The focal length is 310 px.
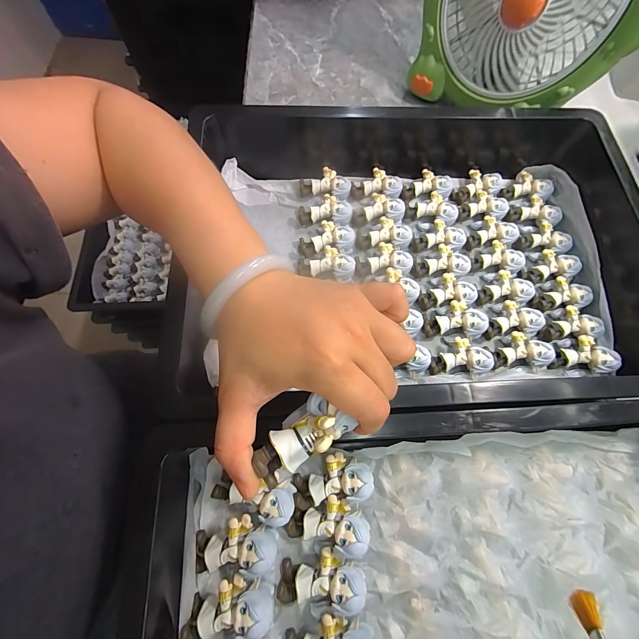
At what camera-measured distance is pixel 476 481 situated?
0.263 metres

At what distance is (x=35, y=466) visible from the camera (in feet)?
0.530

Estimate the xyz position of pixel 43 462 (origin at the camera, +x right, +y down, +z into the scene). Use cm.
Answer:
(-15.0, 7.8, 16.6)

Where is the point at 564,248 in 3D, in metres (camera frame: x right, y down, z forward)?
(0.279, -0.080, 0.348)

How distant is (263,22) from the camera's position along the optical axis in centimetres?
49.9

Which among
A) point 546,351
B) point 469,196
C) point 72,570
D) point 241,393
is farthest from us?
point 469,196

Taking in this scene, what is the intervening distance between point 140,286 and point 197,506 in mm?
648

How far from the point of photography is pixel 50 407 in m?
0.171

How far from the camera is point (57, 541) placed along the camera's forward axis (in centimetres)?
17.4

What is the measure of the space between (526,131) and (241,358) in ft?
1.517

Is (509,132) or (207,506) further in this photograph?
(509,132)

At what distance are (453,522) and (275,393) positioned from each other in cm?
21.2

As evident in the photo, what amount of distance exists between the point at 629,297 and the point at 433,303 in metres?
0.220

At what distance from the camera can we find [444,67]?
406 millimetres

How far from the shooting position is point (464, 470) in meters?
0.264

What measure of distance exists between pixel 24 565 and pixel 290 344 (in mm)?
183

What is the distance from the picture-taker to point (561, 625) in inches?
9.09

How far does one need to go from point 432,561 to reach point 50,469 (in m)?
0.272

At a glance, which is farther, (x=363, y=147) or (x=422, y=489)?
(x=363, y=147)

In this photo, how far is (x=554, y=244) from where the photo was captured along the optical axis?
0.352 m

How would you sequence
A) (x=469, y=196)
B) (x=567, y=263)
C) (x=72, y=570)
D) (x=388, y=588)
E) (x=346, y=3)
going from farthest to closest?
(x=346, y=3) > (x=469, y=196) > (x=567, y=263) > (x=388, y=588) > (x=72, y=570)

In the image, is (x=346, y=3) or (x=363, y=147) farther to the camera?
(x=346, y=3)

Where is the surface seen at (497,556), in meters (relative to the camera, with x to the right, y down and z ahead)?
(0.141, 0.189, 0.243)
